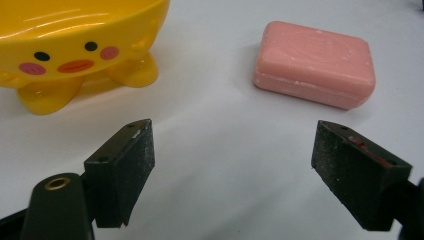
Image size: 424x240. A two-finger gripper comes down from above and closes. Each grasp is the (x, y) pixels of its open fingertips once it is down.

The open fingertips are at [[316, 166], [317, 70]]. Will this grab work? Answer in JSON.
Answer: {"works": false, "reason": "finger_hits_object"}

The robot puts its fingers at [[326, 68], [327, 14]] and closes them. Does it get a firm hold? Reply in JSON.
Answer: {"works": false, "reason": "finger_hits_object"}

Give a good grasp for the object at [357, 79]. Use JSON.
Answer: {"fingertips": [[243, 70], [367, 109]]}

